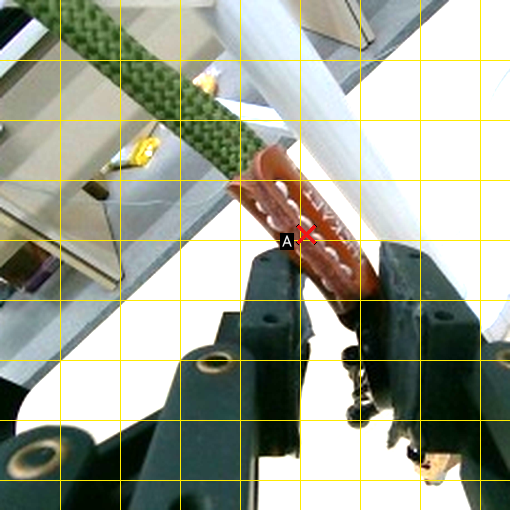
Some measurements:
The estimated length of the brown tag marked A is thirty-four millimetres.
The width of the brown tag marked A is twelve millimetres.
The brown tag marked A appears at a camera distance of ninety-one millimetres.
